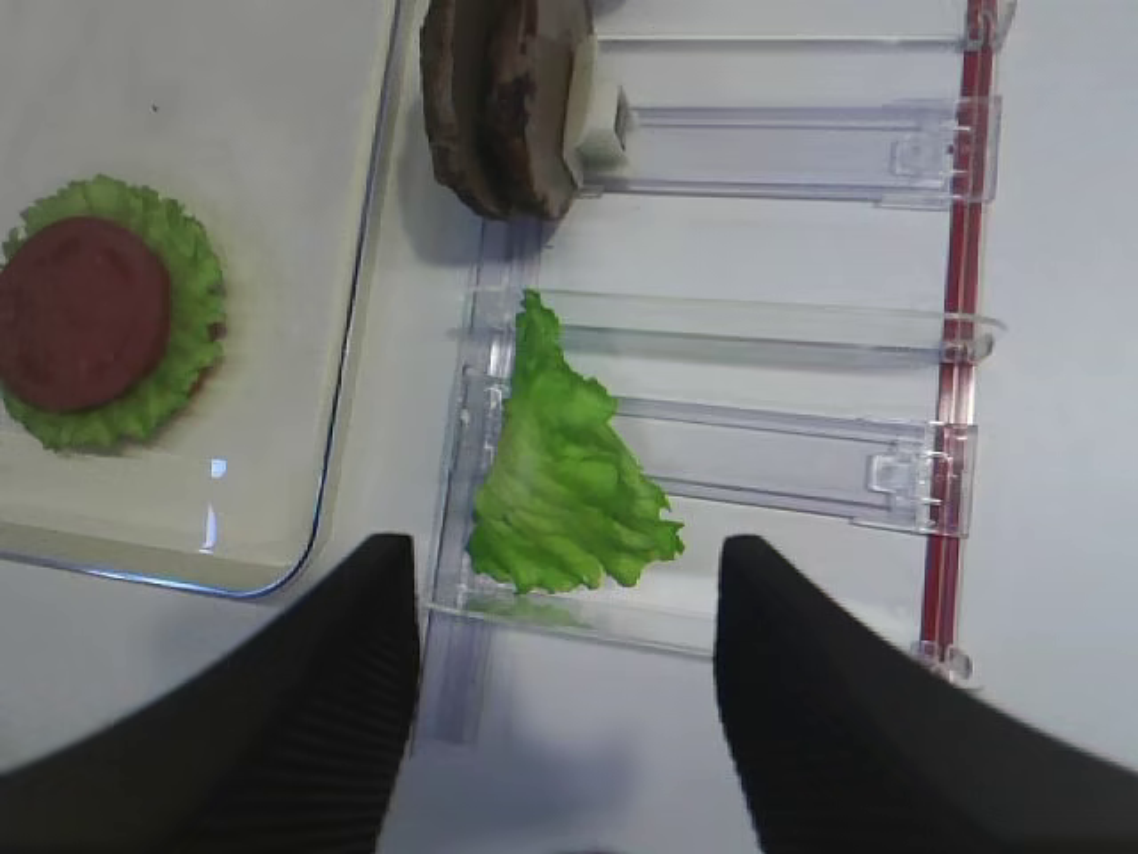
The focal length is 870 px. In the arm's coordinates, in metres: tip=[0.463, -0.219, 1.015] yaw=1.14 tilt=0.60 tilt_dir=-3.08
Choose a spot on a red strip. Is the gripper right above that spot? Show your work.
Red strip: at (962, 289)
Spot straight below the gripper: (737, 547)
Offset right in the picture ≈ 0.080 m
Offset up in the picture ≈ 0.092 m
Picture right, in the arm's axes = (cos(yaw), sin(yaw)) = (cos(1.14), sin(1.14)) = (0.418, 0.909)
Picture up, in the arm's axes = (-sin(yaw), cos(yaw)) = (-0.909, 0.418)
Move = offset right × picture right + offset up × picture up = 0.080 × (0.418, 0.909) + 0.092 × (-0.909, 0.418) = (-0.050, 0.111) m
Goal = tip + move = (0.463, -0.219) + (-0.050, 0.111) = (0.413, -0.108) m
Length of the move = √((-0.050)² + 0.111²) = 0.122 m
Lined up (within 0.02 m)? 0.122 ≥ 0.02, so no
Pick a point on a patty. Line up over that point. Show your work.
Patty: at (84, 289)
Spot straight below the gripper: (737, 547)
Offset right in the picture ≈ -0.257 m
Offset up in the picture ≈ 0.102 m
Picture right, in the arm's axes = (cos(yaw), sin(yaw)) = (cos(1.14), sin(1.14)) = (0.418, 0.909)
Picture up, in the arm's axes = (-sin(yaw), cos(yaw)) = (-0.909, 0.418)
Move = offset right × picture right + offset up × picture up = -0.257 × (0.418, 0.909) + 0.102 × (-0.909, 0.418) = (-0.200, -0.191) m
Goal = tip + move = (0.463, -0.219) + (-0.200, -0.191) = (0.263, -0.410) m
Length of the move = √((-0.200)² + (-0.191)²) = 0.277 m
Already lined up (within 0.02 m)? 0.277 ≥ 0.02, so no
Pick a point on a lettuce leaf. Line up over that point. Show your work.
Lettuce leaf: at (566, 506)
Spot straight below the gripper: (737, 547)
Offset right in the picture ≈ -0.046 m
Offset up in the picture ≈ 0.013 m
Picture right, in the arm's axes = (cos(yaw), sin(yaw)) = (cos(1.14), sin(1.14)) = (0.418, 0.909)
Picture up, in the arm's axes = (-sin(yaw), cos(yaw)) = (-0.909, 0.418)
Move = offset right × picture right + offset up × picture up = -0.046 × (0.418, 0.909) + 0.013 × (-0.909, 0.418) = (-0.031, -0.036) m
Goal = tip + move = (0.463, -0.219) + (-0.031, -0.036) = (0.432, -0.255) m
Length of the move = √((-0.031)² + (-0.036)²) = 0.048 m
Already lined up (within 0.02 m)? 0.048 ≥ 0.02, so no
